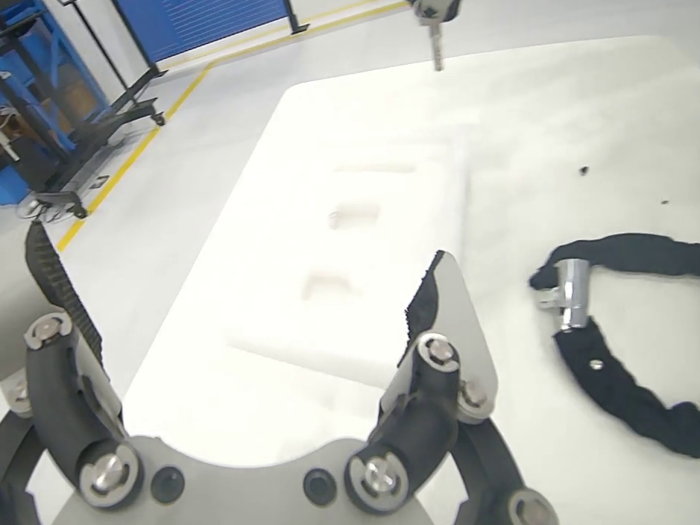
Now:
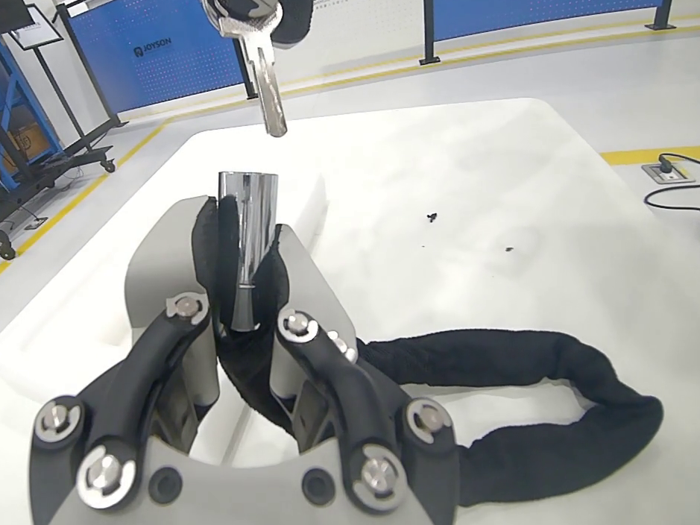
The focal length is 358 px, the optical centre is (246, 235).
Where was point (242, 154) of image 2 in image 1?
[352, 108]
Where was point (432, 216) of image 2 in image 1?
[583, 170]
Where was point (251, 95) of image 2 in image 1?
[296, 29]
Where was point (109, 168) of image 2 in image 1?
[160, 122]
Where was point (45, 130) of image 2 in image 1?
[90, 86]
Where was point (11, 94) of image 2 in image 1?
[55, 53]
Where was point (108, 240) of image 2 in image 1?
[247, 204]
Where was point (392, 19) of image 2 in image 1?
out of view
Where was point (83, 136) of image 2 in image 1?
[127, 89]
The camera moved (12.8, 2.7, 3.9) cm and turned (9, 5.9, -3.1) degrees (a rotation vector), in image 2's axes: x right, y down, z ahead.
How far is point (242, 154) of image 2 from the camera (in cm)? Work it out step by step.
In image 1: (352, 108)
Lens distortion: small
Without the rotation = (352, 108) rotated by (-9, -5.9, 3.1) degrees = (314, 175)
Disparity in x = 314 − 242 = 72 px
Pixels from centre = 314 − 246 = 68 px
Depth = (focal length × move right − pixels from centre × move ahead) / disparity = (358 × 12.8 − 68 × 3.9) / 72 = (4582.4 − 265.2) / 72 = 4317.2 / 72 = 60.0 cm
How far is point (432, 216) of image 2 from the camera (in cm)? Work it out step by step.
In image 1: (583, 170)
Lens distortion: too large to triangulate
Depth by eye ≈ 35.5 cm
